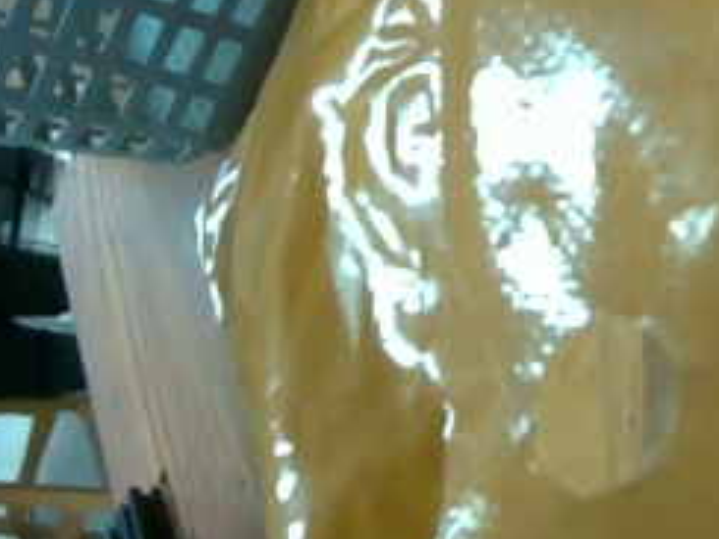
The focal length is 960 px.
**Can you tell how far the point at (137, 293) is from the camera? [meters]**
0.713

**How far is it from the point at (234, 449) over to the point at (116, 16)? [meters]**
0.236

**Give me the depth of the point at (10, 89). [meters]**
0.489

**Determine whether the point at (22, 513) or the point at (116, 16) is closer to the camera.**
point at (116, 16)

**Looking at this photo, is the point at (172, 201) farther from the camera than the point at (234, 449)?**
yes

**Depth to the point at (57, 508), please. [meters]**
2.530

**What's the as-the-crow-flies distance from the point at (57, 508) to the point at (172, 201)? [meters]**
2.040

